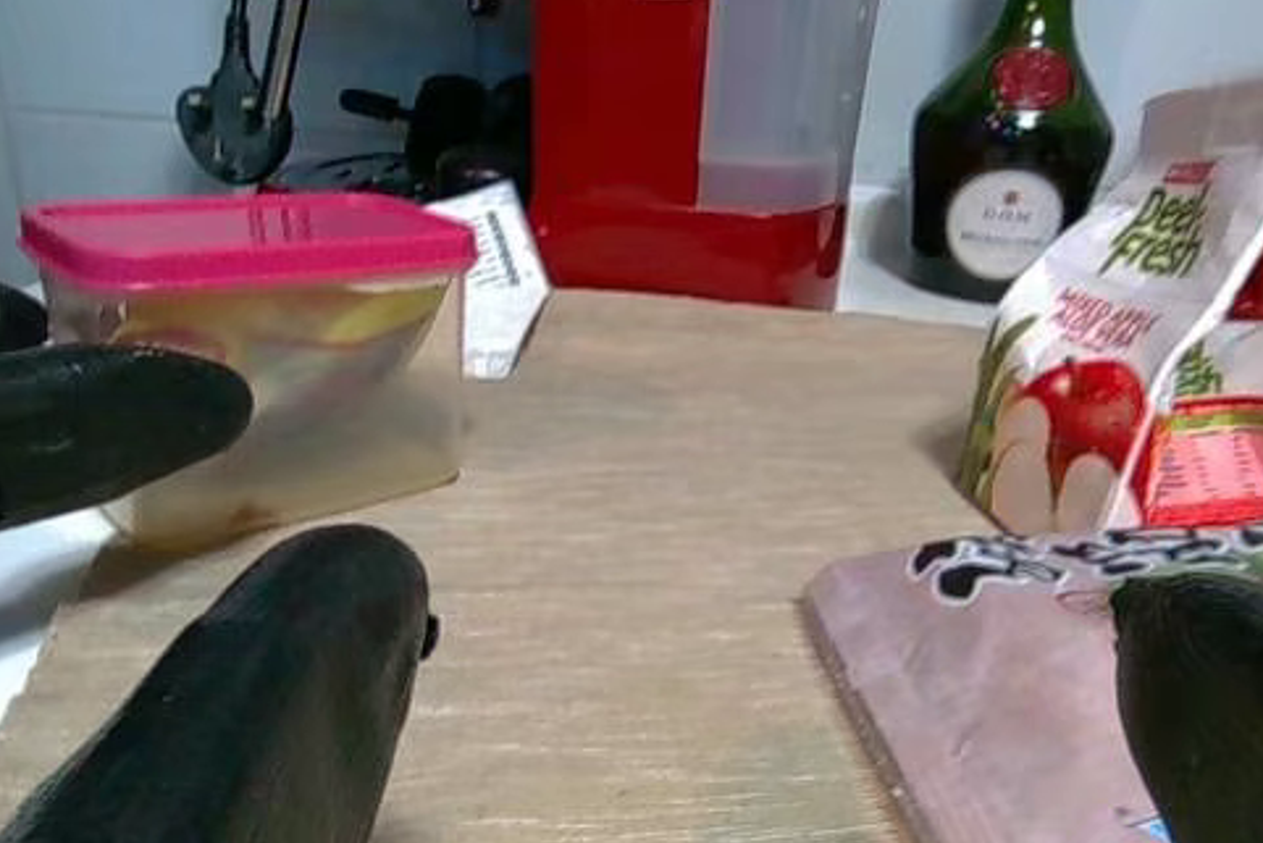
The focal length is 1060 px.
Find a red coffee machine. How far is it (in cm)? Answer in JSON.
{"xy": [702, 3], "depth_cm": 40.5}
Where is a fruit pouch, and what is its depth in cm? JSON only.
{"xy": [1156, 353], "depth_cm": 25.0}
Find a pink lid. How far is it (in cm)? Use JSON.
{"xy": [124, 248], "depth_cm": 21.3}
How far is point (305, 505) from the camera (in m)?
0.256
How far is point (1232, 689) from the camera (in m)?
0.082
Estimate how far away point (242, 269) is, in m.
0.220
